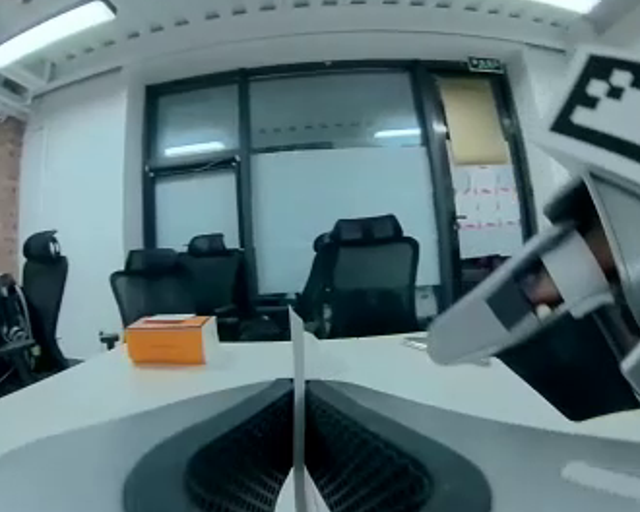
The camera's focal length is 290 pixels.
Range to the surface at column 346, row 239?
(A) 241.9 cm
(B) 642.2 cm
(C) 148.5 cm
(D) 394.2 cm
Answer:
C
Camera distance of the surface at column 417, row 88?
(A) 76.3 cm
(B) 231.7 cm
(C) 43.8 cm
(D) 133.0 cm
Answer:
B
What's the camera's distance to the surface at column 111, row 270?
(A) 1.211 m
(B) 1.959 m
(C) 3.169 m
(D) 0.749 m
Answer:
B
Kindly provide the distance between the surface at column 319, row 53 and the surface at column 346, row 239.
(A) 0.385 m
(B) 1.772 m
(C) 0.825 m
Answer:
B
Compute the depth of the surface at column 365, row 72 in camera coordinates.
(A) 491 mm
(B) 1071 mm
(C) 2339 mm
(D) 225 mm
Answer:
C
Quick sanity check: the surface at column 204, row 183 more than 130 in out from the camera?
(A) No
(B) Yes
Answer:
A
